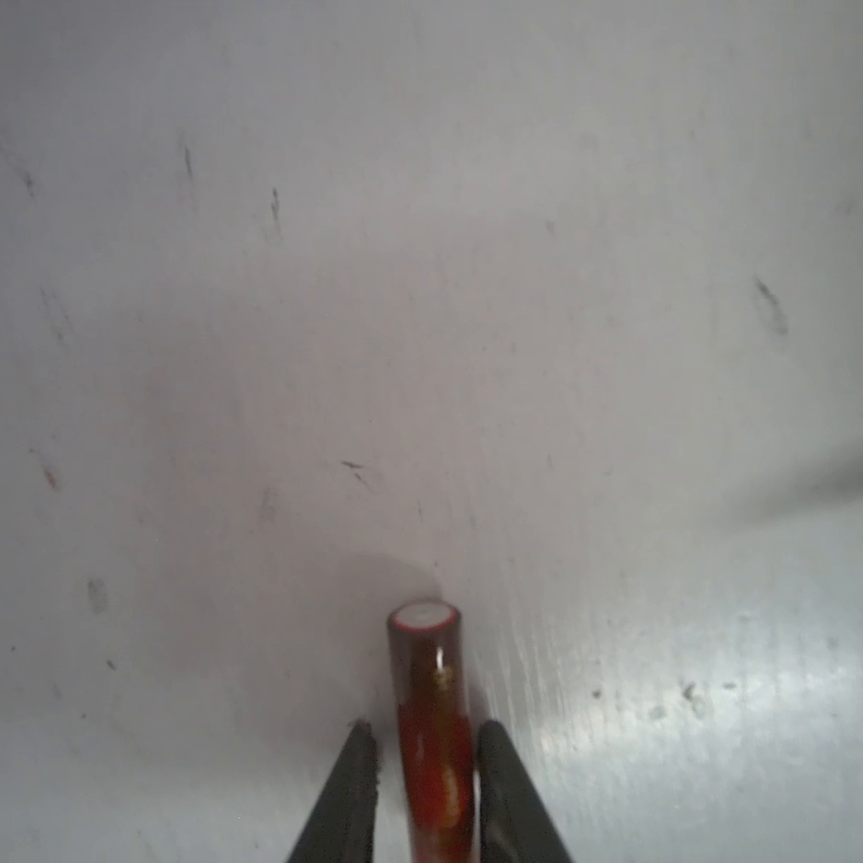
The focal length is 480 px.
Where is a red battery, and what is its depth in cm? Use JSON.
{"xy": [425, 624], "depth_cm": 8.1}
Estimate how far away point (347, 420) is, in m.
0.091
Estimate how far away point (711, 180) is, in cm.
7.9
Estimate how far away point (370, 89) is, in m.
0.082
